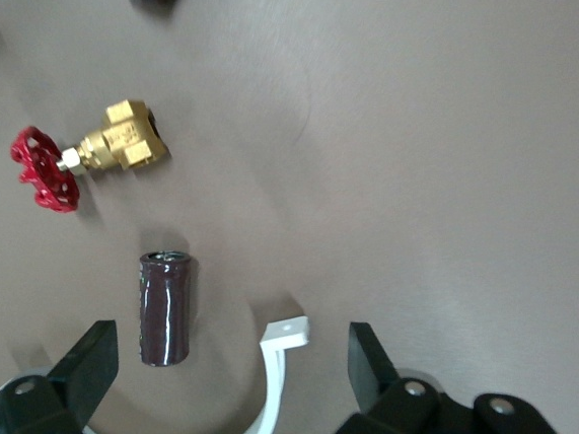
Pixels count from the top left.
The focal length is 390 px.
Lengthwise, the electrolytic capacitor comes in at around 2.6 inches.
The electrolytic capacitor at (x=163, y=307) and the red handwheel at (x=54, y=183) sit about 3.6 inches from each other.
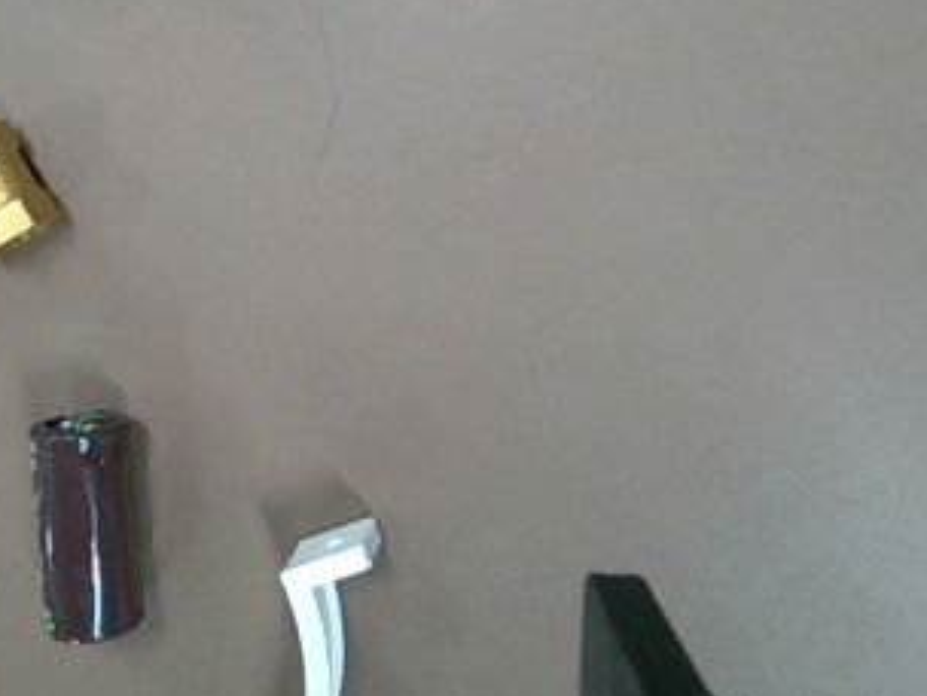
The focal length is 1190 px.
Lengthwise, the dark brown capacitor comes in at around 2.5 inches.
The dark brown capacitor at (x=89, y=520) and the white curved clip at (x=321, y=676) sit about 3.1 inches from each other.
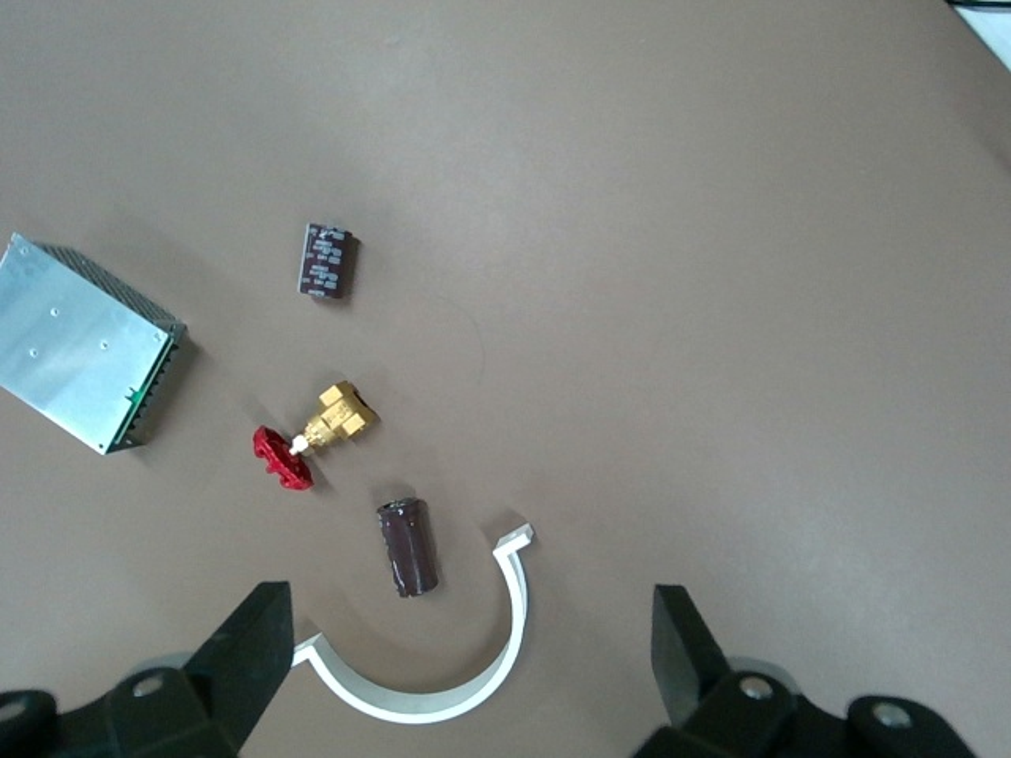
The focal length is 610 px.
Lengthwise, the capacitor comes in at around 2.6 inches.
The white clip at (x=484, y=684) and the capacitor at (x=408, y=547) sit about 4.3 inches from each other.
